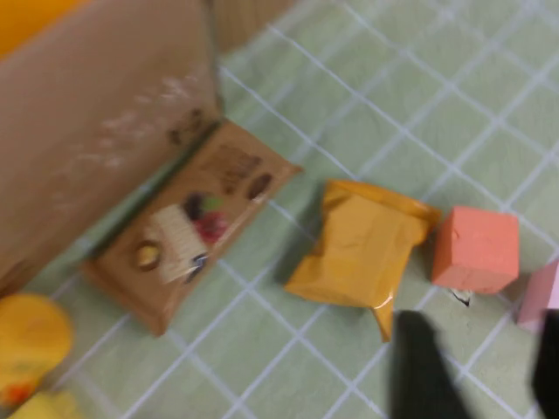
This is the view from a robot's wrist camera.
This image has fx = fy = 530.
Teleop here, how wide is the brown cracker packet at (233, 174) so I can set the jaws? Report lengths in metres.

around 0.055 metres

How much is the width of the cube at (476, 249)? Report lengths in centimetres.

around 4.6 centimetres

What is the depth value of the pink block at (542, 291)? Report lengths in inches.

around 11.8 inches

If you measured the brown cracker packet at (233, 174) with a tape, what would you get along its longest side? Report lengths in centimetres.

around 13.3 centimetres

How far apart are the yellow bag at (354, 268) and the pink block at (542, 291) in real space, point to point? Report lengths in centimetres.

around 10.7 centimetres

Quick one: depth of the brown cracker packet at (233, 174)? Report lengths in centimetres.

around 33.6 centimetres

